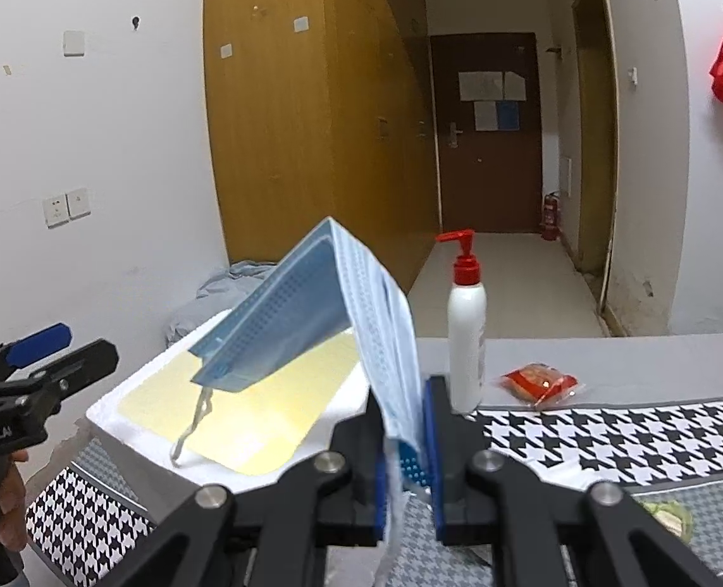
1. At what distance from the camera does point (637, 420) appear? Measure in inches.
I'd estimate 13.1 inches.
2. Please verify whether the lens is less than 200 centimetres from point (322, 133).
Yes
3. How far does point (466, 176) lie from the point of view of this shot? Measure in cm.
Roughly 362.7 centimetres.
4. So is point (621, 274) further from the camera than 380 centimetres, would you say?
No
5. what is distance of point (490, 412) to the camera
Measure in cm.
Depth: 40.5 centimetres.
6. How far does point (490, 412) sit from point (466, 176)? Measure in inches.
I get 141.2 inches.
